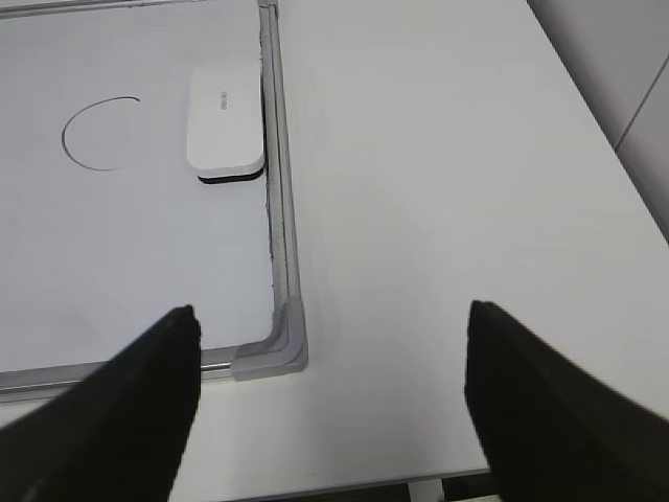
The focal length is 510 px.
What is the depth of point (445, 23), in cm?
54.2
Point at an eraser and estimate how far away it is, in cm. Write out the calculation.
Position in the image: (225, 117)
Edge pixels: (187, 121), (263, 119)
Apparent size = sqrt((263 - 187)^2 + (121 - 119)^2) = 76 px
Physical size ≈ 6.3 cm
Distance from the camera = focal length * physical size / apparent size = 510 * 6.3 / 76 = 42.3 cm
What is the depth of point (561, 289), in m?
0.357
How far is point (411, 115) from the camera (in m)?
0.463
